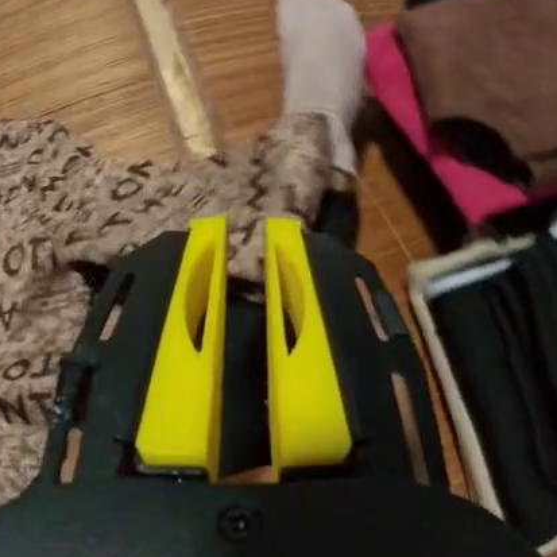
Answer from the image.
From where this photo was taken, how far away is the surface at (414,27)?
0.304 meters
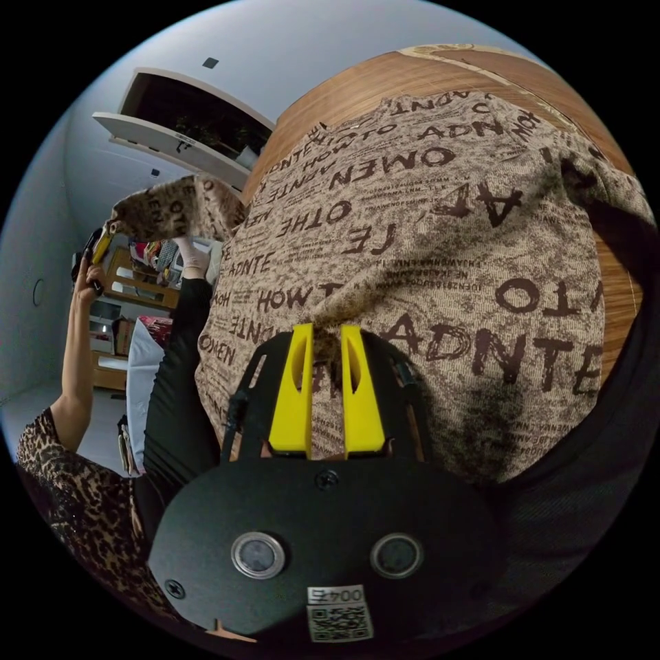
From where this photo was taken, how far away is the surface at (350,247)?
0.186 meters
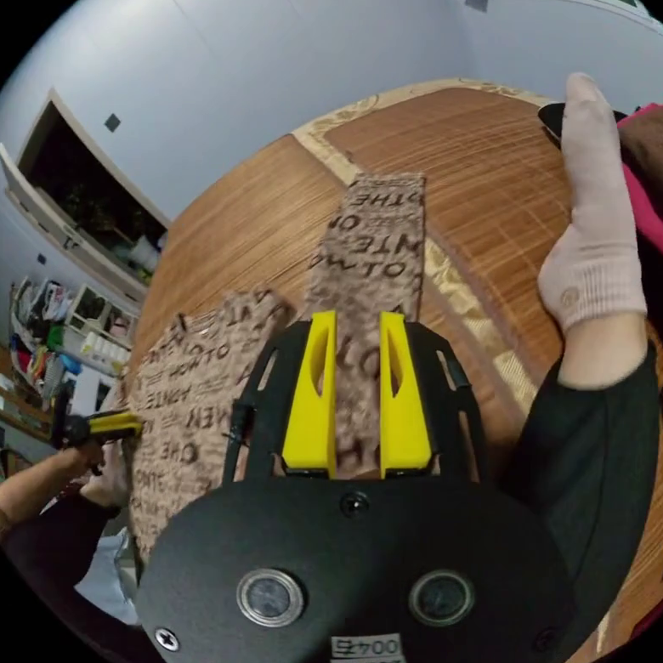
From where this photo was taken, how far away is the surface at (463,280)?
0.238 meters
